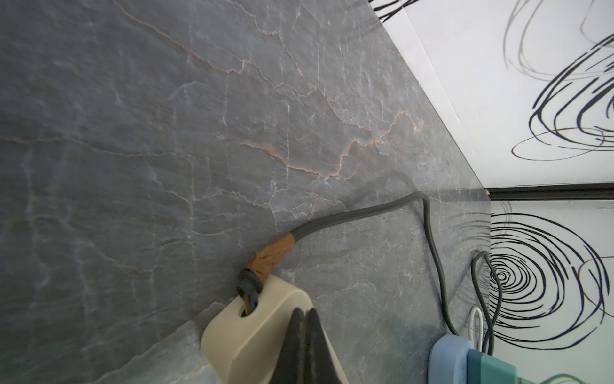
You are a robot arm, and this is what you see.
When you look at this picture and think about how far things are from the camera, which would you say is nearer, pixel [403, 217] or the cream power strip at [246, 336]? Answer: The cream power strip at [246, 336].
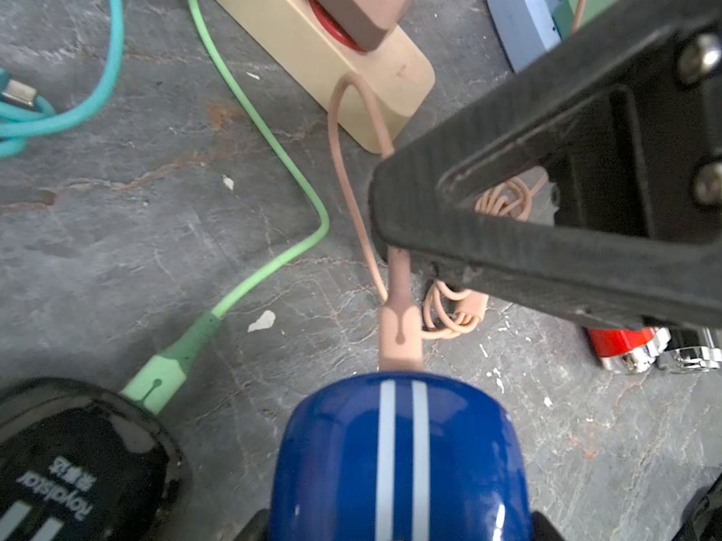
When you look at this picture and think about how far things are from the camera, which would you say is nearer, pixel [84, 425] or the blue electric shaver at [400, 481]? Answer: The blue electric shaver at [400, 481].
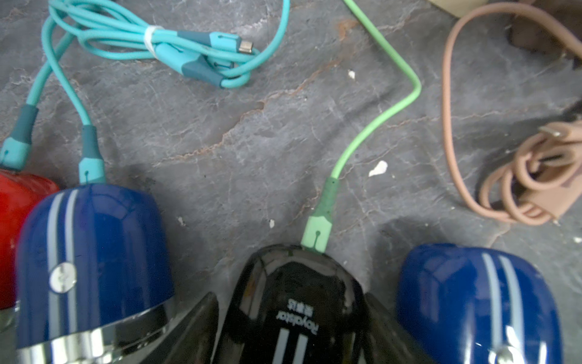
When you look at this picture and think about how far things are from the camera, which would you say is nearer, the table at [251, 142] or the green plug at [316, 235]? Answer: The green plug.
